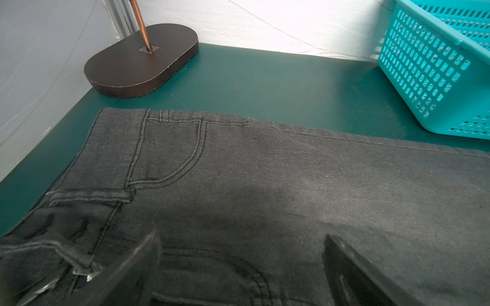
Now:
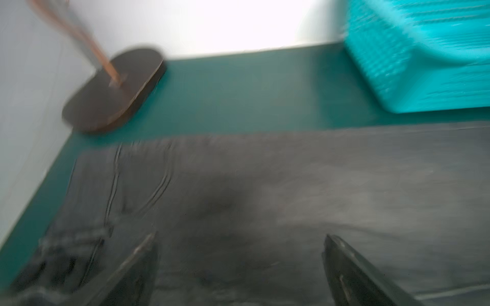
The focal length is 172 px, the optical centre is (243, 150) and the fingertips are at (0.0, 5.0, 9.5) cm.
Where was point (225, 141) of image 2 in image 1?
[262, 126]
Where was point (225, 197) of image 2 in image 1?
[262, 182]
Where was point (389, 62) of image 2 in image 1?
[440, 78]
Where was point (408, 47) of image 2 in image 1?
[472, 60]
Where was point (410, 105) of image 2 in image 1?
[451, 126]
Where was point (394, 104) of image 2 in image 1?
[434, 123]
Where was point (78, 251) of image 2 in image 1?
[93, 210]
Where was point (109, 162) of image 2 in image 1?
[135, 123]
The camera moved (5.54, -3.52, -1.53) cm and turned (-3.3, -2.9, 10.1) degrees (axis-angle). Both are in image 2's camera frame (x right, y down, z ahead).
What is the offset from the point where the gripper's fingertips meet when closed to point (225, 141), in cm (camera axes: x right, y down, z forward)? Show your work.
Match in image 1: (262, 126)
Lens distortion: small
With the camera's turn undone = (262, 126) rotated by (3.3, 2.9, -10.1) degrees = (266, 112)
Disparity in x = 266 - 225 = 41 px
Pixels from centre = 266 - 243 = 23 px
Depth = (focal length × move right - pixels from centre × move ahead) / disparity = (172 × 5.54 - 23 × (-1.53)) / 41 = (952.88 - (-35.19)) / 41 = 988.07 / 41 = 24.1 cm
Right of the camera ≈ -2.6 cm
Down from the camera ≈ -1.1 cm
From the fingertips = (right, down, depth) - fingertips = (-2.6, -1.1, 24.1) - (0.0, 5.0, 9.5) = (-2.6, -6.1, 14.6) cm
Between the fingers? no
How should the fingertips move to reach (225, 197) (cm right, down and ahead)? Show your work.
Match in image 1: (262, 182)
Lens distortion: small
With the camera's turn undone = (262, 182) rotated by (3.3, 2.9, -10.1) degrees = (275, 168)
Disparity in x = 275 - 225 = 50 px
Pixels from centre = 275 - 243 = 32 px
Depth = (focal length × move right - pixels from centre × move ahead) / disparity = (172 × 5.54 - 32 × (-1.53)) / 50 = (952.88 - (-48.96)) / 50 = 1001.84 / 50 = 20.0 cm
Right of the camera ≈ -2.1 cm
Down from the camera ≈ 5.2 cm
From the fingertips = (right, down, depth) - fingertips = (-2.1, 5.2, 20.0) - (0.0, 5.0, 9.5) = (-2.1, 0.2, 10.5) cm
Between the fingers? no
